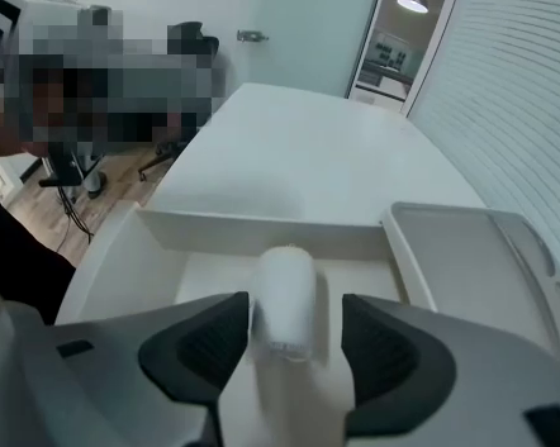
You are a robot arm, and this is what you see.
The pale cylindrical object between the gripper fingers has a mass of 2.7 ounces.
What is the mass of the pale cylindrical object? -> The pale cylindrical object has a mass of 2.7 ounces.
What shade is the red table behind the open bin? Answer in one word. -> White, not red.
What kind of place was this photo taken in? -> It looks like an indoor office or lab with a wood-look floor.
Estimate the distance between the camera and the box floor @ (205, 276). Give it in cm. Format: JSON -> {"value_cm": 16.1}
For this image, determine the depth of the spot at pixel (303, 115). Give it in cm. Format: JSON -> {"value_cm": 40.8}
Which of the spot at pixel (356, 34) and the spot at pixel (166, 302) is the camera farther from? Format: JSON -> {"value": "spot at pixel (356, 34)"}
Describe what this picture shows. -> A gripper with two dark-tipped fingers is held over a white, open-topped bin containing a pale cylindrical object, with a white table and an office-like room beyond.
Give me the depth of the spot at pixel (284, 77). Give it in cm. Format: JSON -> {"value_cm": 122.8}
